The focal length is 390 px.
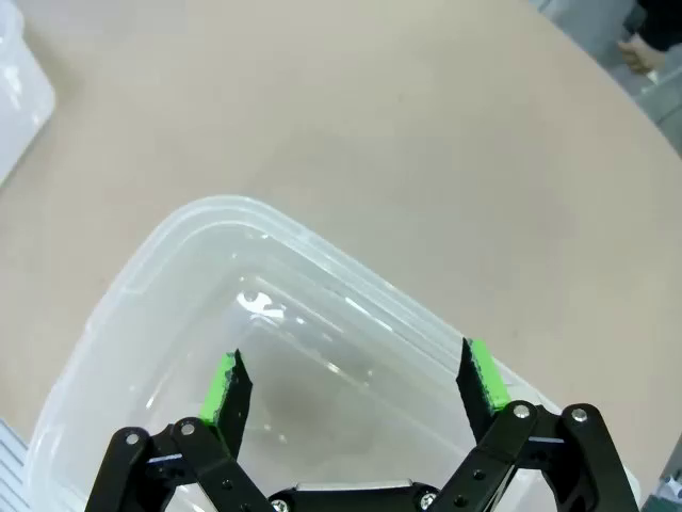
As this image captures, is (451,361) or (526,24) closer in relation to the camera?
(451,361)

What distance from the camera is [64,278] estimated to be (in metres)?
0.229

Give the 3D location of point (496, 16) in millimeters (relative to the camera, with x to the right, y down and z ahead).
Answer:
(151, -248, 313)

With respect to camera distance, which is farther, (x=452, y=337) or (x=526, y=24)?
(x=526, y=24)

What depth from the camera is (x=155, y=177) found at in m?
0.248

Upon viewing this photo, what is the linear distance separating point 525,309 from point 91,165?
34.9 centimetres

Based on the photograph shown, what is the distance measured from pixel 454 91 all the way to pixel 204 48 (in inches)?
8.27

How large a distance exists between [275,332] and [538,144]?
10.32 inches

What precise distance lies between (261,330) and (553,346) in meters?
0.220

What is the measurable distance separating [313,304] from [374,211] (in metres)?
0.076

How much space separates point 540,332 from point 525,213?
0.307 feet

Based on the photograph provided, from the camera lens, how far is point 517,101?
0.298 metres

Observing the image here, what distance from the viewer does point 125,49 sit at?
10.26 inches

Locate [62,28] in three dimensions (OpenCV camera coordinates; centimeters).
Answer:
(-28.1, -23.3, 25.5)

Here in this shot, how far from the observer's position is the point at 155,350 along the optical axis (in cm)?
23.0

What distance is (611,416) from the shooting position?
268mm

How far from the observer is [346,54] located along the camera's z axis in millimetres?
283

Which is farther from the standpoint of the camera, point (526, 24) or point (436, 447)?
point (526, 24)

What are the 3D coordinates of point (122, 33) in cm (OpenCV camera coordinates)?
(-20.1, -20.6, 26.2)

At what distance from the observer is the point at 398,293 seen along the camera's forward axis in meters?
0.257

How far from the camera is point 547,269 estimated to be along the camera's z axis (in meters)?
0.279
